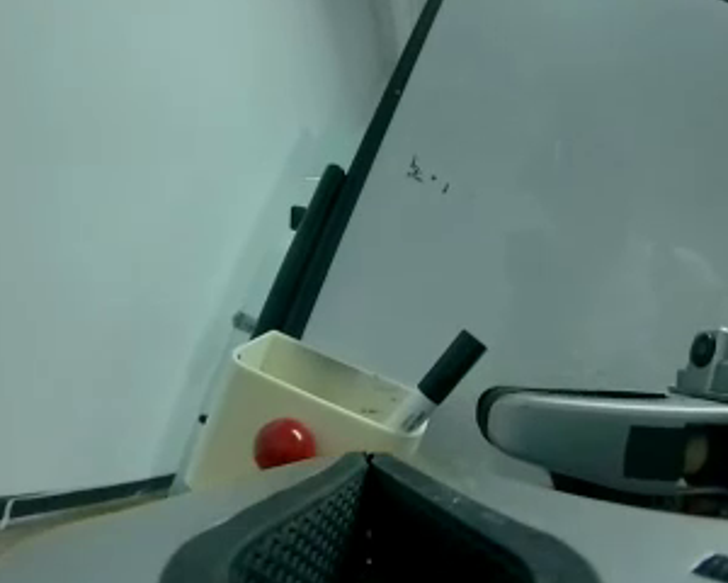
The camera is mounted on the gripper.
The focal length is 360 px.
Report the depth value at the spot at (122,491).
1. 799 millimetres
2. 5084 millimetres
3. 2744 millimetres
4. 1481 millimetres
4
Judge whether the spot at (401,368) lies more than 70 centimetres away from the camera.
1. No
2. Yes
1
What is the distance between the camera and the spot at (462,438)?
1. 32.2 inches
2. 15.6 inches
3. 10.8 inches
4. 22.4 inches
3
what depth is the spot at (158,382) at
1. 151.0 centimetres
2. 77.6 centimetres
1
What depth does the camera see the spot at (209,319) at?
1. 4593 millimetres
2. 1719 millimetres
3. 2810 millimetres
2
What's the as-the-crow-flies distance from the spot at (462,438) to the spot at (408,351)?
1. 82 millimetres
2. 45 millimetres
1
